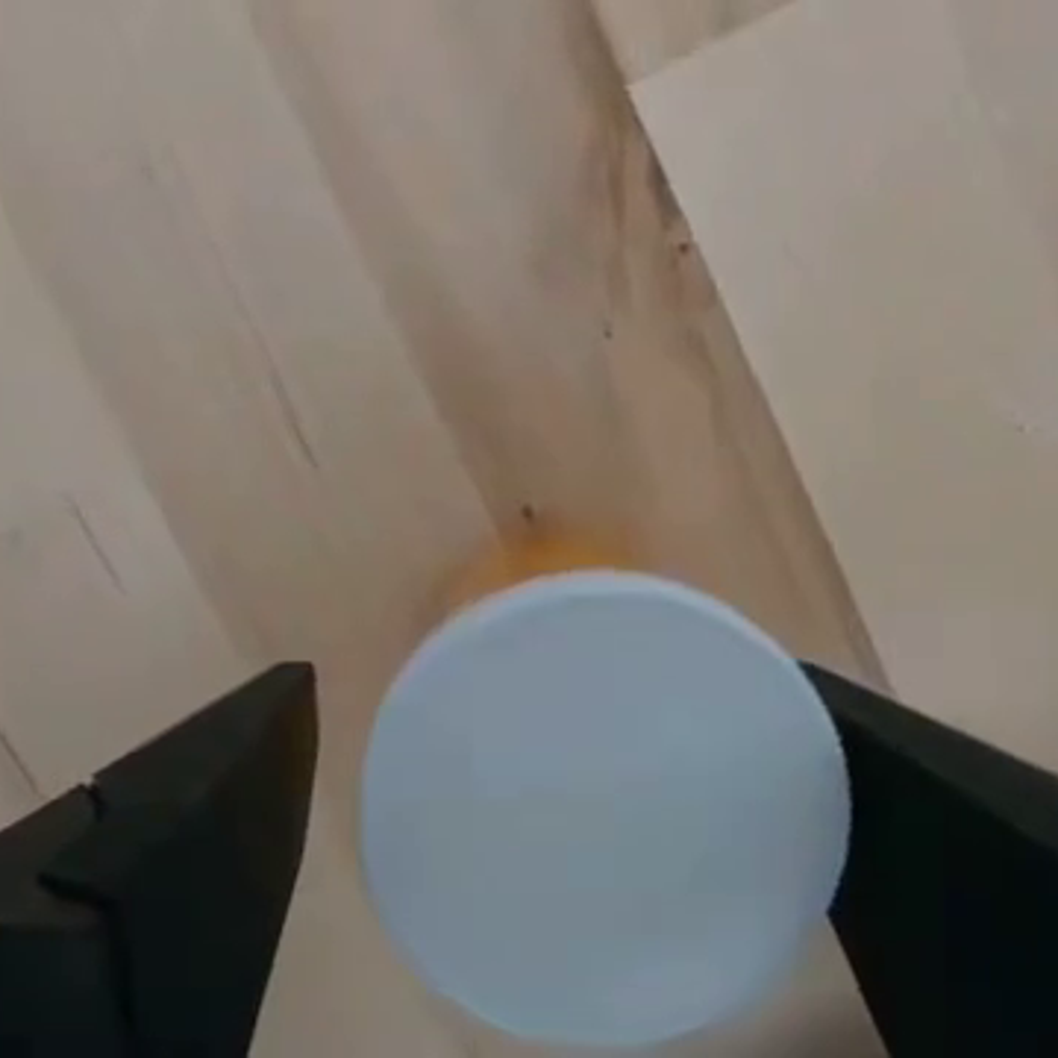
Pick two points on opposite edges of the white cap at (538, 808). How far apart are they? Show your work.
True span ≈ 4.2 cm
Edges: (362, 808), (847, 808)
Span in the image = 847 − 362 = 485 px
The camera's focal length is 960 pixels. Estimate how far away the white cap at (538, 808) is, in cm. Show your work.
Distance from the camera = focal length × true span / span in the image = 960 × 4.2 / 485 = 8.3 cm
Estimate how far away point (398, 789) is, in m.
0.080
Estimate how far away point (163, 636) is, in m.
0.151
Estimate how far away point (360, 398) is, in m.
0.145
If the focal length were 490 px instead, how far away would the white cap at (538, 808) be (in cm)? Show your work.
Distance from the camera = focal length × true span / span in the image = 490 × 4.2 / 485 = 4.2 cm
